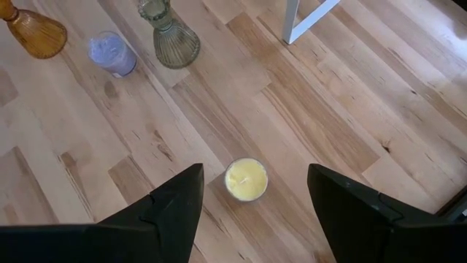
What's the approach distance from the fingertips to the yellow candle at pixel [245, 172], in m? Close to 0.148 metres.
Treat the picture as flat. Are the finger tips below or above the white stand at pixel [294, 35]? In the picture, the finger tips are below the white stand at pixel [294, 35].
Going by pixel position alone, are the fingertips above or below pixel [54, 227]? In the picture, the fingertips are above pixel [54, 227].
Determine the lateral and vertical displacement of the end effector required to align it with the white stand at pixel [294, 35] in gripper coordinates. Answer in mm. Aligning the claw with the white stand at pixel [294, 35] in the end effector's frame takes 71 millimetres to the right and 68 millimetres up.
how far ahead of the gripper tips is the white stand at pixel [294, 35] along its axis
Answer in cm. Estimated 28.0 centimetres.
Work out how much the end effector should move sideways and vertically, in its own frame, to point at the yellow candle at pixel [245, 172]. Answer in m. It's 0.003 metres to the left and 0.087 metres down.
